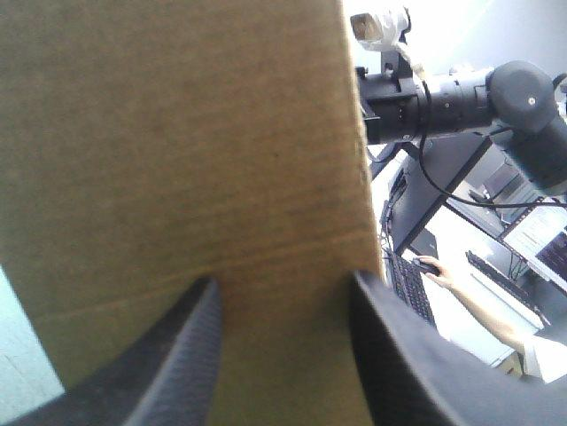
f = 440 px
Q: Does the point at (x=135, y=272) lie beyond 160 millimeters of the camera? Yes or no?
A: no
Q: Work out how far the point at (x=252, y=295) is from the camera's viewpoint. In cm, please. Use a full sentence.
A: The distance between the lens and the point at (x=252, y=295) is 11.9 centimeters.
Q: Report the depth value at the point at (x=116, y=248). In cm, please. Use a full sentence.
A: The point at (x=116, y=248) appears at a camera distance of 11.5 centimeters.
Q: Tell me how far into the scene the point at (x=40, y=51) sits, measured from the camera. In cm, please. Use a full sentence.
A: The depth of the point at (x=40, y=51) is 10.2 centimeters.
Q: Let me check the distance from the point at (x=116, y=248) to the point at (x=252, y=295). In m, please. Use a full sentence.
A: The 3D distance between the point at (x=116, y=248) and the point at (x=252, y=295) comes to 0.038 meters.
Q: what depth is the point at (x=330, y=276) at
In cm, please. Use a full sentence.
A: The distance between the lens and the point at (x=330, y=276) is 11.7 centimeters.
